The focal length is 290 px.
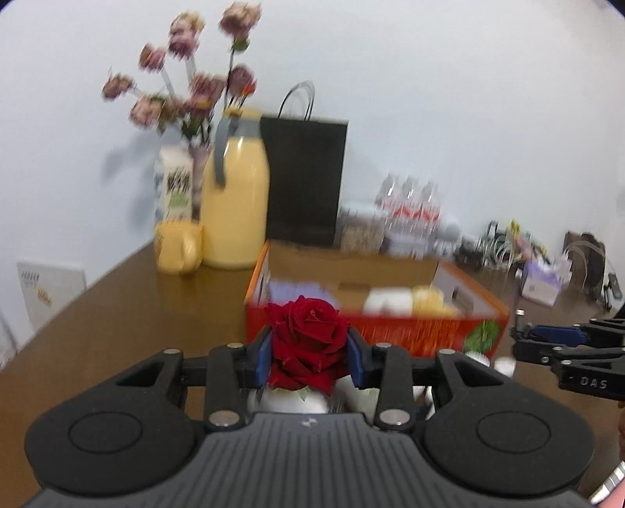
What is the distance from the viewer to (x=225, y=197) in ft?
1.69

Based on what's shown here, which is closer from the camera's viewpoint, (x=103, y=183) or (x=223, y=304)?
(x=223, y=304)

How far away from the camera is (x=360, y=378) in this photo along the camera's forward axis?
0.10 meters

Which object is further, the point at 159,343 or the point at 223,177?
the point at 223,177

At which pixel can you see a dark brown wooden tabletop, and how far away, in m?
[116,313], 0.341 m

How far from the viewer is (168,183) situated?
0.56 metres

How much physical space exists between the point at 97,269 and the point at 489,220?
1.33 metres

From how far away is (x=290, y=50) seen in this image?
645 millimetres

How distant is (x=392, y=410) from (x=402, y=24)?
0.97 m

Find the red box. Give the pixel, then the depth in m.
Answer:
(430, 332), 0.303 m

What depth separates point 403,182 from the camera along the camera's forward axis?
2.580 feet

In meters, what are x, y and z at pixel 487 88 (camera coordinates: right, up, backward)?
(0.581, 0.566, -0.703)

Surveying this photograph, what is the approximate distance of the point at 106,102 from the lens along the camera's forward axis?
2.056 ft

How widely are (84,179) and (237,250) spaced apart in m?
0.64

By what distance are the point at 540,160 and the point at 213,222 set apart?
1.12 meters

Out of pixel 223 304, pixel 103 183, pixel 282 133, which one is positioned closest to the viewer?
pixel 223 304

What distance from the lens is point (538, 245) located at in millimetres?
846

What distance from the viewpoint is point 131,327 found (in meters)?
0.32

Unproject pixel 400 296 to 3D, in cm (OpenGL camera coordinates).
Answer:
(12.4, -4.8, -38.9)
